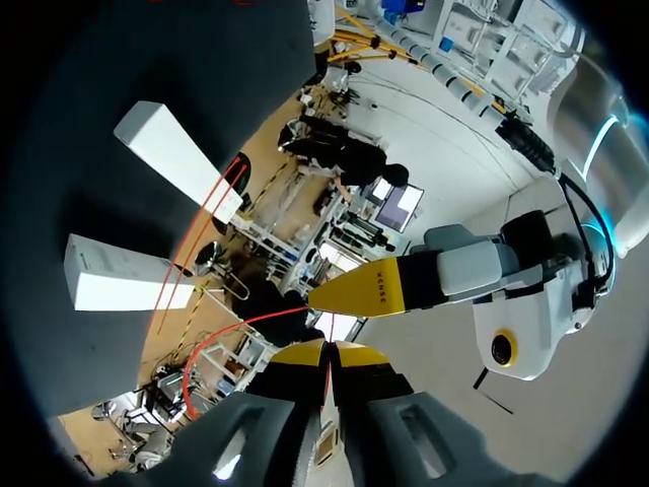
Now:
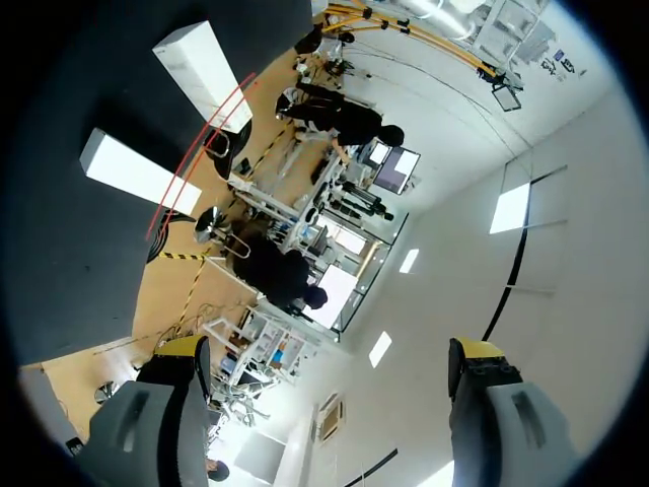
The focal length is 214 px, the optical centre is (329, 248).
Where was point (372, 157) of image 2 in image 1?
[375, 193]
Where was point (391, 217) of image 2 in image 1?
[393, 248]
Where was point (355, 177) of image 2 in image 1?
[357, 206]
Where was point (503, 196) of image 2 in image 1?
hidden
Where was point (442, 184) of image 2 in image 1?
[445, 215]
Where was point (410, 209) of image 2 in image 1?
[411, 238]
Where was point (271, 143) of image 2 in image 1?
[273, 176]
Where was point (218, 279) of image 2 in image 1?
[217, 310]
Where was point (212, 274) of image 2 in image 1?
[211, 306]
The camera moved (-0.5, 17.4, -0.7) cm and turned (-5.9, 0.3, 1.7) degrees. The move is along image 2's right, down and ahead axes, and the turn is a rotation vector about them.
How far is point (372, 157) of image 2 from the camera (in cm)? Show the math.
Same point in image 1: (375, 193)
Lens distortion: too large to triangulate
Depth ~ 238.2 cm
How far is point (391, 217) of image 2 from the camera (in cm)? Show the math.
Same point in image 1: (393, 248)
Lens distortion: small
With the camera's turn undone = (393, 248) rotated by (5.9, -0.3, -1.7) degrees = (392, 224)
Parallax in y = 224 - 217 = 7 px, too small to triangulate
Depth ~ 428.0 cm
